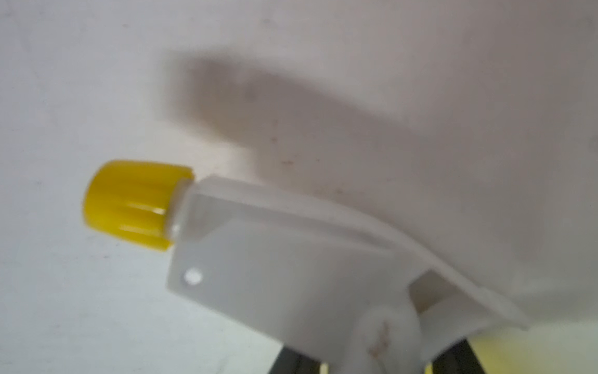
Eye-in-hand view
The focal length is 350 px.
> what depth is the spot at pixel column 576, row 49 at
0.055 metres, roughly.
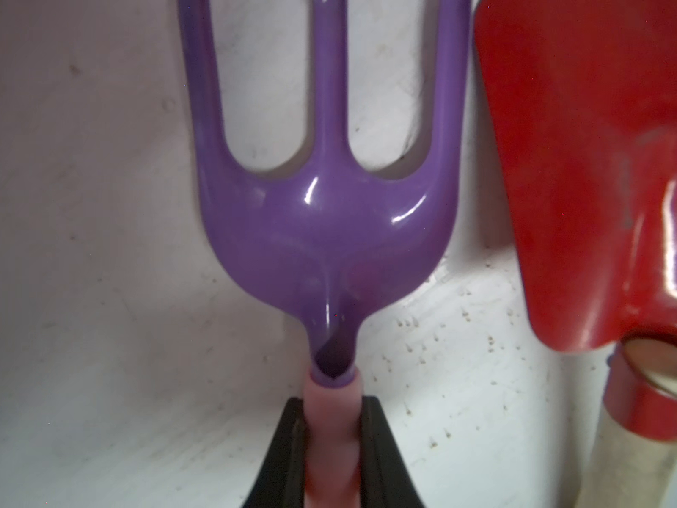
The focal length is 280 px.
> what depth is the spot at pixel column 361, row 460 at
0.070 metres, roughly.
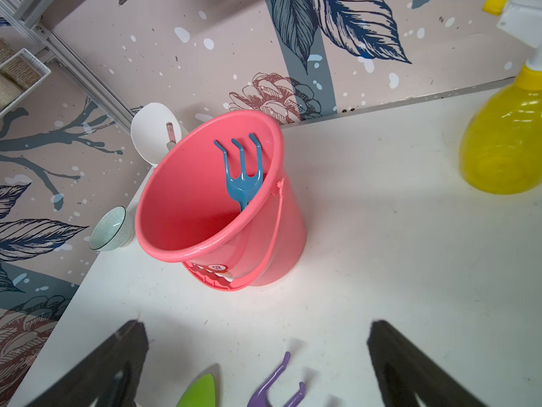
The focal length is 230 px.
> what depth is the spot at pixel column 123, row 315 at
0.447 metres, roughly.
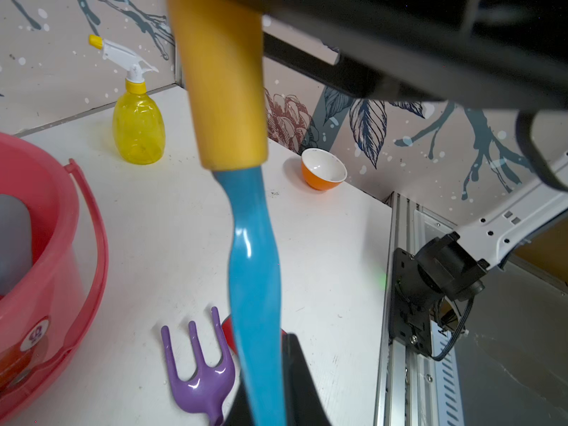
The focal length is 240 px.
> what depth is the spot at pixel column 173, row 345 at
0.298 metres, roughly.
